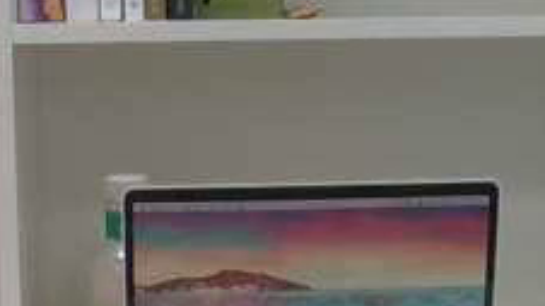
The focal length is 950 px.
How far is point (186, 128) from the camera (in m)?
1.076
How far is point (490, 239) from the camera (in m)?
0.760
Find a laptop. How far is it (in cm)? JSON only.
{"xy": [276, 295], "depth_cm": 76.0}
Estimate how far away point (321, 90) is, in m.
1.082
